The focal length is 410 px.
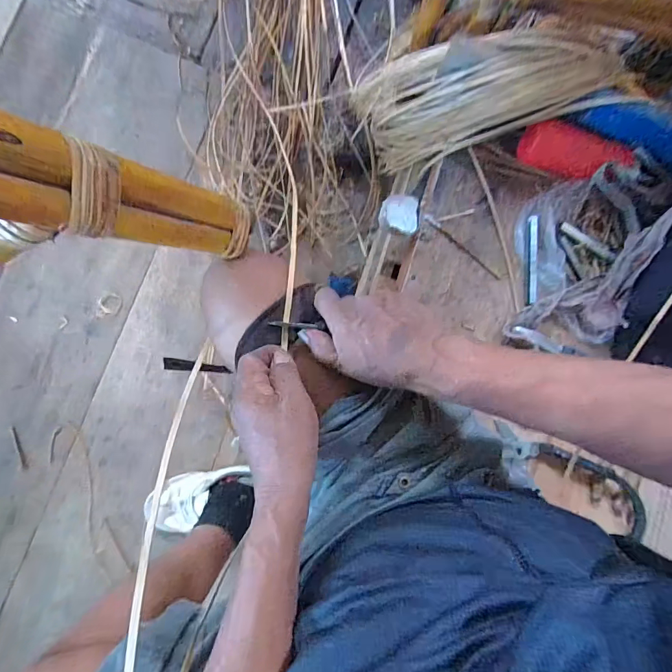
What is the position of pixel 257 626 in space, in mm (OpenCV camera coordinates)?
(-50, 187, 264)

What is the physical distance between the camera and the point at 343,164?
0.805 m

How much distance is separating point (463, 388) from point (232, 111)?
71.5 cm

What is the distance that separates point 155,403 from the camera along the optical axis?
765 mm

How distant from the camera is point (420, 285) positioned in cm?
52.2

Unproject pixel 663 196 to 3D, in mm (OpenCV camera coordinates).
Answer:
(404, -172, 508)

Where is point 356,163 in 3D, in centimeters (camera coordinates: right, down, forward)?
(4.0, -33.5, 79.9)

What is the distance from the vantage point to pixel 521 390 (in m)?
0.294

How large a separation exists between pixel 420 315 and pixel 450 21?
45.1 centimetres

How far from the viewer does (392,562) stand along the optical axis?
0.293 metres

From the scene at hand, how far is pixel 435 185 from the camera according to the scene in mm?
538

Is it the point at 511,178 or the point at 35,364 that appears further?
the point at 35,364

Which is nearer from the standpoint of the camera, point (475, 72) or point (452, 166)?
point (475, 72)

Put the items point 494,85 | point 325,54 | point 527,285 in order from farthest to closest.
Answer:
point 325,54
point 527,285
point 494,85

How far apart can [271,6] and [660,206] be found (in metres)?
0.818

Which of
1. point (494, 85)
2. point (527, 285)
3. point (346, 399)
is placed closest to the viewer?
point (346, 399)

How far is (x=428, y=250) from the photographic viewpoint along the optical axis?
1.721ft

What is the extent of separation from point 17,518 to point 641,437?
0.920 metres

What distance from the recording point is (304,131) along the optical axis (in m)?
0.793

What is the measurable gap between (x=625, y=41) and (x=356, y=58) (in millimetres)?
485

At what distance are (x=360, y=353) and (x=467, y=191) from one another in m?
0.330

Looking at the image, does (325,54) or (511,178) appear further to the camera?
(325,54)

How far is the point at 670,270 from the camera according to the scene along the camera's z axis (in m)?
0.480
